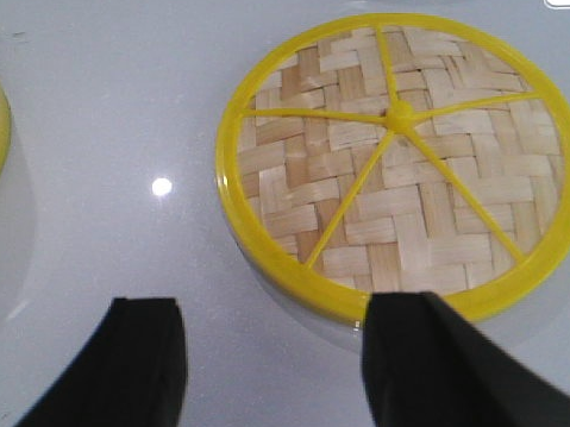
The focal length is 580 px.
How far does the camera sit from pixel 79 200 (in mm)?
369

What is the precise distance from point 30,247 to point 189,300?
107 millimetres

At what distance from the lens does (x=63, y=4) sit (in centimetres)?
45.1

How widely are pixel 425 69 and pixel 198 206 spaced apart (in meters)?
0.165

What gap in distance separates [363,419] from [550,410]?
242mm

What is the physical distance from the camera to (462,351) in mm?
90

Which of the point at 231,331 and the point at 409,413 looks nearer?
the point at 409,413

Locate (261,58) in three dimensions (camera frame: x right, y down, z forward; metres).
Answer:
(-0.017, -0.112, 0.419)

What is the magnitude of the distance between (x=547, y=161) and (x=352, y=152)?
0.111 m

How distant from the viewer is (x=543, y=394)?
0.080 metres

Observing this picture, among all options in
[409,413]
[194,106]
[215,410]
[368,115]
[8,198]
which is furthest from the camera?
[194,106]

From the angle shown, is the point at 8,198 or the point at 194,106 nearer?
the point at 8,198

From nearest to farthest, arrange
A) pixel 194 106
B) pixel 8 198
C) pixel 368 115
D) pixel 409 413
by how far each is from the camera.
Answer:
pixel 409 413
pixel 368 115
pixel 8 198
pixel 194 106

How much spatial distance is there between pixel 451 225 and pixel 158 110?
209 mm

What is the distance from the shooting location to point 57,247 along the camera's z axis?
1.163ft

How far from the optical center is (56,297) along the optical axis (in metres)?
0.340

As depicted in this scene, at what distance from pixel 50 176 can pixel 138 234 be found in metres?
0.077

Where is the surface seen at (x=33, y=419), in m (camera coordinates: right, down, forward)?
(-0.033, 0.027, 0.078)

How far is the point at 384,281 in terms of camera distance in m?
0.314

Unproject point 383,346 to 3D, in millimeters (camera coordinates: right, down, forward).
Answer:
(16, 22, 98)

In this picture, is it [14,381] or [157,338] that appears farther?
[14,381]

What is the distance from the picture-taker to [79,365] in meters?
0.090

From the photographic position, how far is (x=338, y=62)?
0.377 meters
